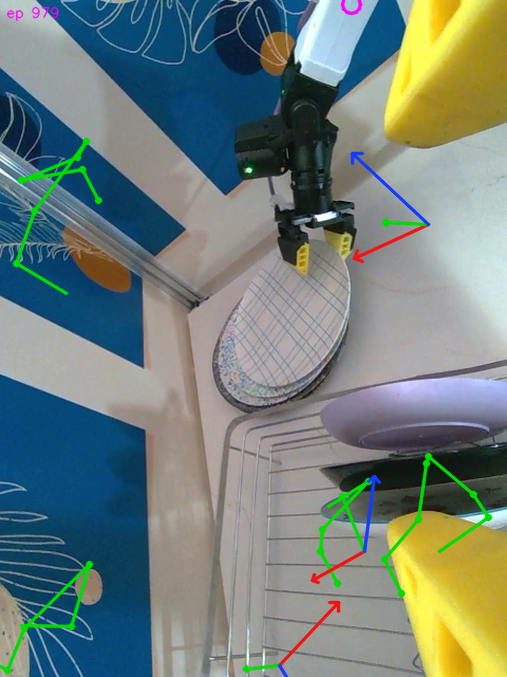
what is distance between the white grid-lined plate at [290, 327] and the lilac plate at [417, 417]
Approximately 36.5 centimetres
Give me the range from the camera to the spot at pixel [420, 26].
Approximately 7.2 centimetres
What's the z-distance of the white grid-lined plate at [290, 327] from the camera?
Approximately 69.8 centimetres
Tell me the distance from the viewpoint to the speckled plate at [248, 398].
Approximately 68.2 centimetres
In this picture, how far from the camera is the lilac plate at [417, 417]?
Approximately 35.1 centimetres
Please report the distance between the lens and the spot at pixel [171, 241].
Approximately 89.9 centimetres
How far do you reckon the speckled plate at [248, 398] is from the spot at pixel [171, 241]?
Approximately 41.4 centimetres
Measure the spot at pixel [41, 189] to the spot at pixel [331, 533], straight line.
Approximately 73.4 centimetres
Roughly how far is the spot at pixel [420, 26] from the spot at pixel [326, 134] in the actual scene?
Approximately 49.5 centimetres
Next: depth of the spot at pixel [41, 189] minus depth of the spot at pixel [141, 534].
Approximately 19.4 centimetres
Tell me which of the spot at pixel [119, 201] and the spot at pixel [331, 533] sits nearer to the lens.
The spot at pixel [331, 533]
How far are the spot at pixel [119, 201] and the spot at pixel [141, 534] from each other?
Approximately 59.9 centimetres
